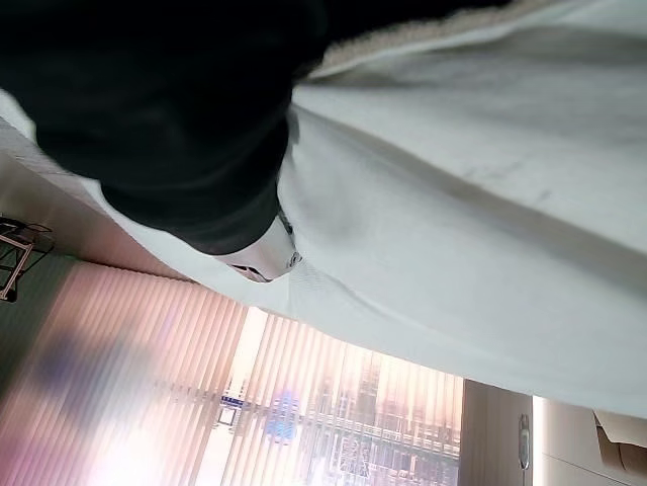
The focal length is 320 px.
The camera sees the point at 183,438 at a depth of 168.2 centimetres.
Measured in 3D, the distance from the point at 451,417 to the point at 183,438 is 137.7 centimetres.
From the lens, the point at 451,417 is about 158.2 centimetres away.
